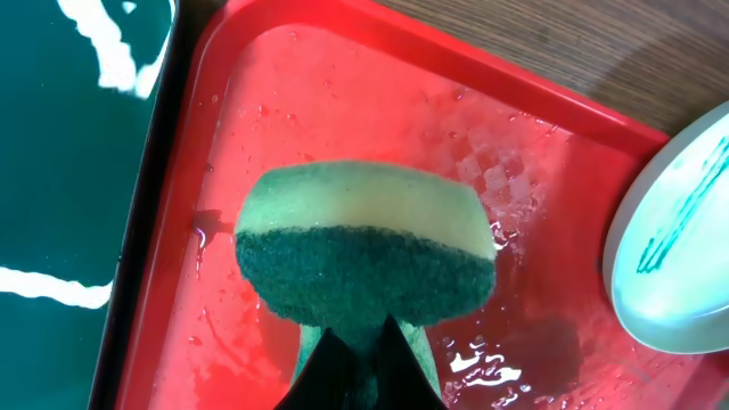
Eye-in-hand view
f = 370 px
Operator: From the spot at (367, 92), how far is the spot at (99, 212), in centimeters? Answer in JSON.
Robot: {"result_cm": 13.6}
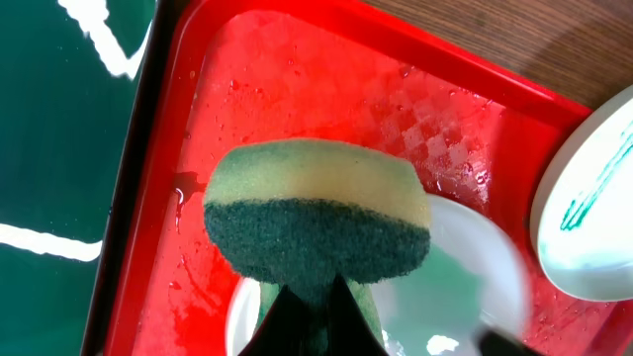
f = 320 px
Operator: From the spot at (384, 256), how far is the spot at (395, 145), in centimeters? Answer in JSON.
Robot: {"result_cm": 12.8}
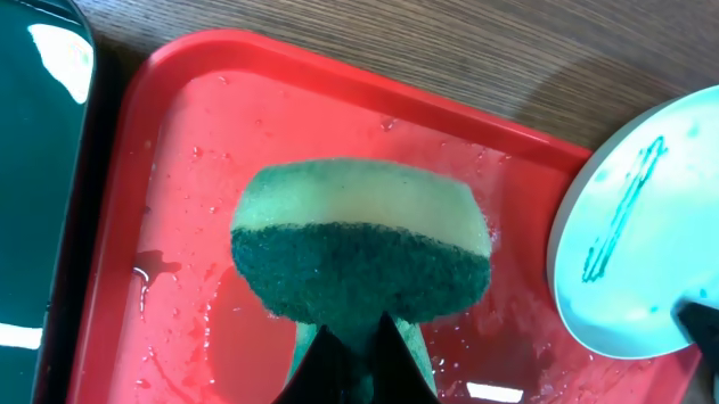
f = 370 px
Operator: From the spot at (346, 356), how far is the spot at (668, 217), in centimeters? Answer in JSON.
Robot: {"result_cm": 26.5}
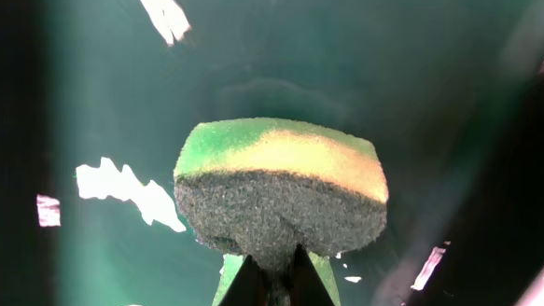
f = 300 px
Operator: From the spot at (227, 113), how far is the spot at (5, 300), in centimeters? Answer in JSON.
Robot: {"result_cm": 12.4}
